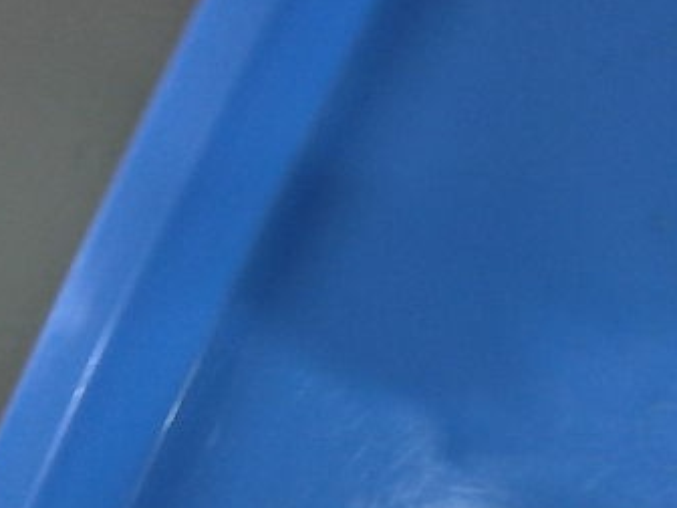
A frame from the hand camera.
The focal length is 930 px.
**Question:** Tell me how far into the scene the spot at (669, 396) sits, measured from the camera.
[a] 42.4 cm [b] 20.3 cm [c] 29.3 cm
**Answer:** b

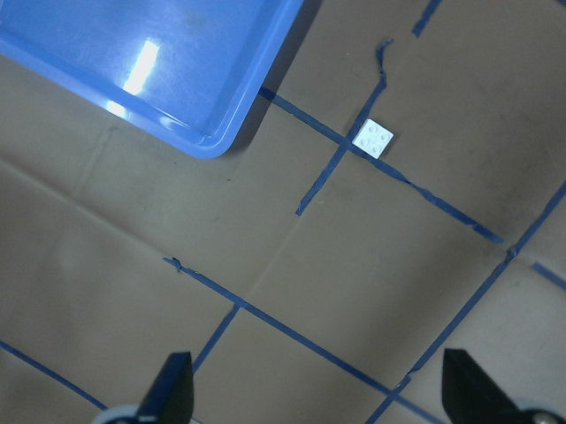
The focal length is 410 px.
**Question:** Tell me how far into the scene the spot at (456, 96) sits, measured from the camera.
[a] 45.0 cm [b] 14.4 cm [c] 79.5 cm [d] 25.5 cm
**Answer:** a

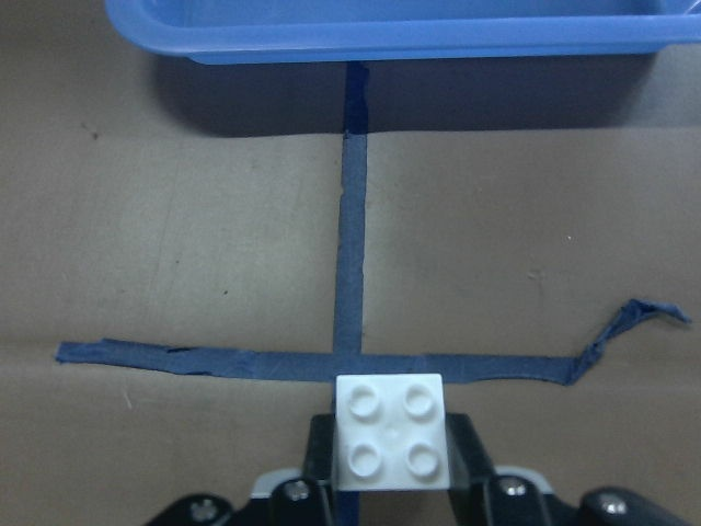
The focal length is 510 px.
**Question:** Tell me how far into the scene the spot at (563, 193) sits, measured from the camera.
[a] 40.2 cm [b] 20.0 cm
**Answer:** b

